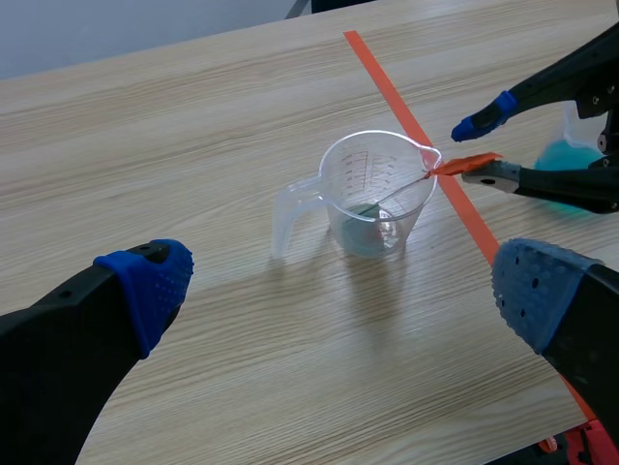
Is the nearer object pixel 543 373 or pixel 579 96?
pixel 579 96

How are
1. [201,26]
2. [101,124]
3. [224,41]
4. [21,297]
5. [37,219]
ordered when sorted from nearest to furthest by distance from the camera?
[21,297] < [37,219] < [101,124] < [224,41] < [201,26]

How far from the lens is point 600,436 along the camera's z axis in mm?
279

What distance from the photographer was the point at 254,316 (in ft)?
1.11

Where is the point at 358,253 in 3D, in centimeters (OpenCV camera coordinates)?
(4.2, 1.2, 35.2)

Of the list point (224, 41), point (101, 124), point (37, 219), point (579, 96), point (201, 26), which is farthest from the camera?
point (201, 26)

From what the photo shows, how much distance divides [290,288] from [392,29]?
0.42 meters

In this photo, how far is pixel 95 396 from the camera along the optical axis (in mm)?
79

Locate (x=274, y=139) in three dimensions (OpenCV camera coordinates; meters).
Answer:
(-0.045, -0.118, 0.444)

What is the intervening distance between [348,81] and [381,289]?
0.29 meters

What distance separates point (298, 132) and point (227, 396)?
0.967 ft

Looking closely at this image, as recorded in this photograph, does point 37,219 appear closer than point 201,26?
Yes

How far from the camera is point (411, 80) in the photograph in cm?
48.5

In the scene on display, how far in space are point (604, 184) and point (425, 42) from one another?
0.43 metres

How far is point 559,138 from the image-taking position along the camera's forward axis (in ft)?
1.18

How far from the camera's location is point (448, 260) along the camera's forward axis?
1.174 ft

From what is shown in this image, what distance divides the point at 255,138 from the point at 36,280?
0.27 meters

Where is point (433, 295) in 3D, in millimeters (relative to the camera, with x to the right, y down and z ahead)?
(108, 50, 341)

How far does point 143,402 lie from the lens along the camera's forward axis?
306mm

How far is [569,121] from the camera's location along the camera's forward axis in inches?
14.07

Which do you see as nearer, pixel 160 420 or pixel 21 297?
pixel 160 420

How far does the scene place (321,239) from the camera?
0.38 metres

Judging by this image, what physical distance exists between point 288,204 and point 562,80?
0.794ft
